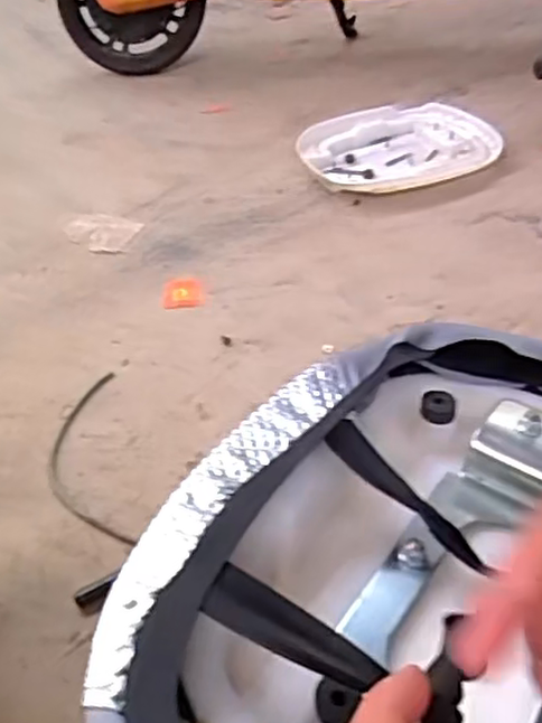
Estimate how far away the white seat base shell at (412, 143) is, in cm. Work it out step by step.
Edges: (305, 167), (496, 129)
Real size ≈ 37.6 cm
Size in the image = sqrt((496 - 305)^2 + (167 - 129)^2) = 195 px
Focal length ≈ 750 px
Depth = focal length * real size / size in the image = 750 * 37.6 / 195 = 144.6 cm
